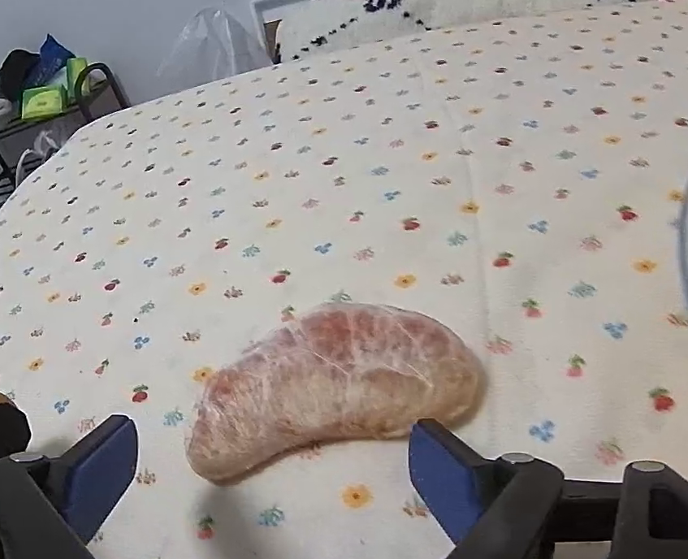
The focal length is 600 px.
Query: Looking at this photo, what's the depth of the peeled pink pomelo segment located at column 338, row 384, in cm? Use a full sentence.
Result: The camera sees the peeled pink pomelo segment located at column 338, row 384 at a depth of 17.7 cm.
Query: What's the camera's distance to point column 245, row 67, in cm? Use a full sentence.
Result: The z-distance from the camera to point column 245, row 67 is 151.2 cm.
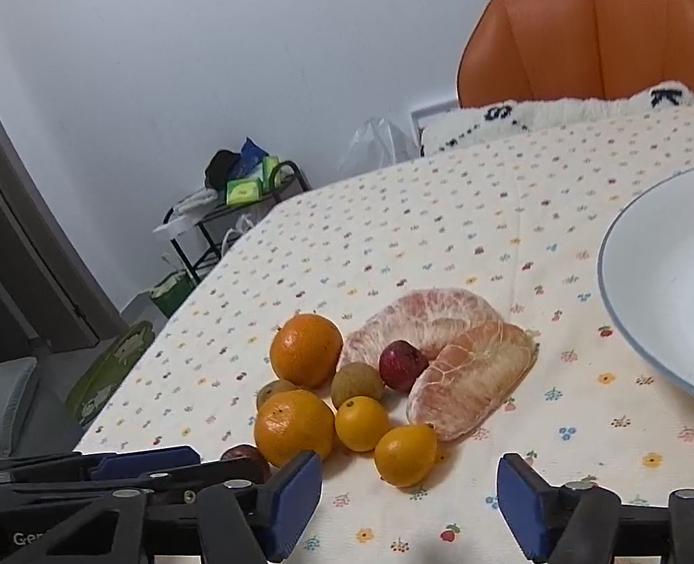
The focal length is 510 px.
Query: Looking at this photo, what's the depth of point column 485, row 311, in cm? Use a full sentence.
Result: The camera sees point column 485, row 311 at a depth of 26.3 cm.
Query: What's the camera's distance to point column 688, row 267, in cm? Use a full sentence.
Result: The z-distance from the camera to point column 688, row 267 is 22.1 cm.
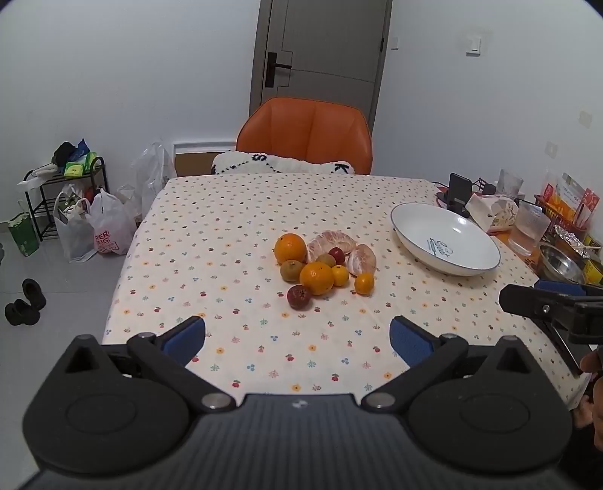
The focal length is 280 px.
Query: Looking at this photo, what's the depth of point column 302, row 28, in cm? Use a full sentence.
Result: The camera sees point column 302, row 28 at a depth of 136.6 cm.
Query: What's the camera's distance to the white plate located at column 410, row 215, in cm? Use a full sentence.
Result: The z-distance from the camera to the white plate located at column 410, row 215 is 48.9 cm.
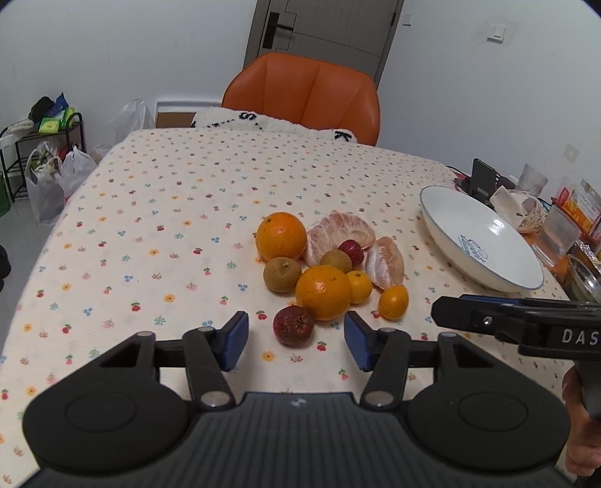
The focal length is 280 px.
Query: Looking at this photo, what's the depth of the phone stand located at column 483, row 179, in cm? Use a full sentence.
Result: The camera sees the phone stand located at column 483, row 179 at a depth of 49.0 cm.
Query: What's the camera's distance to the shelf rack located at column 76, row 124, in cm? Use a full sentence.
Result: The z-distance from the camera to the shelf rack located at column 76, row 124 is 113.8 cm.
